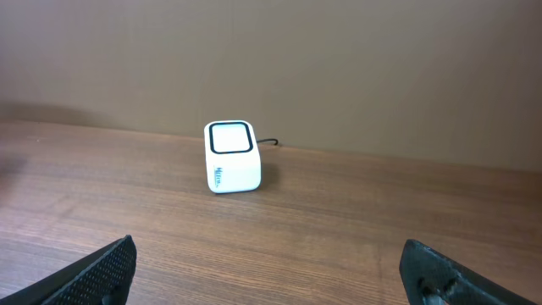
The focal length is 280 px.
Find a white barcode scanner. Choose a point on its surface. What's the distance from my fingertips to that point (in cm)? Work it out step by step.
Where the fingertips would meet: at (267, 252), depth ≈ 9.5 cm
White barcode scanner: at (232, 153), depth ≈ 46.5 cm
Ahead = object depth - fingertip depth = 46.5 - 9.5 = 37.0 cm
Right of the fingertips ≈ -6.0 cm
Down from the fingertips ≈ -3.1 cm
Distance = √(ahead² + right² + down²) = √(37.0² + (-6.0)² + (-3.1)²) = 37.6 cm
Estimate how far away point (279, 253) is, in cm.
34.8
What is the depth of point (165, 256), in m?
0.340
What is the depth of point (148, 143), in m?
0.654
